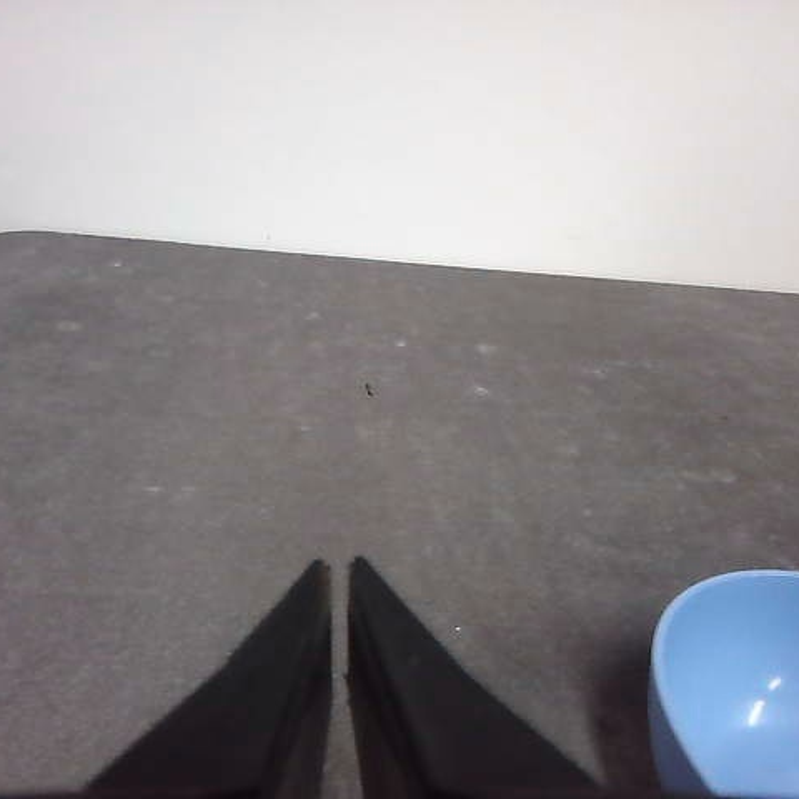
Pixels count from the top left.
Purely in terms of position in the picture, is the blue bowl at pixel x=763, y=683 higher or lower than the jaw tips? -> In the picture, the blue bowl at pixel x=763, y=683 appears lower than the jaw tips.
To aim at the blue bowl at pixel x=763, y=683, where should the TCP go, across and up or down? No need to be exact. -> Shift it 15 cm to the right and 12 cm down.
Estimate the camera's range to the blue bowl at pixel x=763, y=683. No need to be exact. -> Close to 27 cm.
